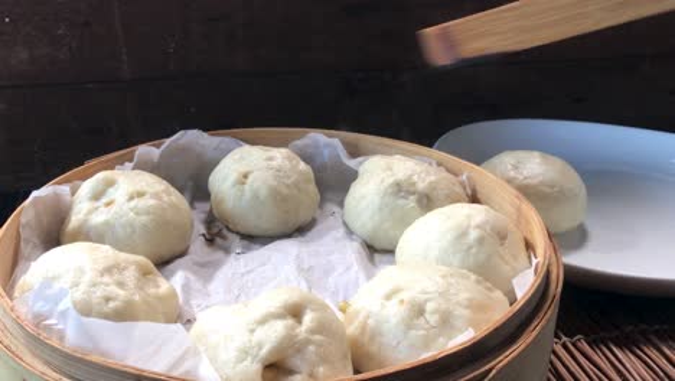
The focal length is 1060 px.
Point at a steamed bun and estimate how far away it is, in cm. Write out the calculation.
Pixel: (106, 283)
Endpoints: (31, 264), (178, 302)
Size in the image = sqrt((178 - 31)^2 + (302 - 264)^2) = 152 px
Actual size ≈ 7.0 cm
Depth = focal length * actual size / size in the image = 1060 * 7.0 / 152 = 48.8 cm
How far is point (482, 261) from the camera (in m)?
0.516
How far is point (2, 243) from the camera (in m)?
0.510
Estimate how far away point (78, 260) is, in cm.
49.4
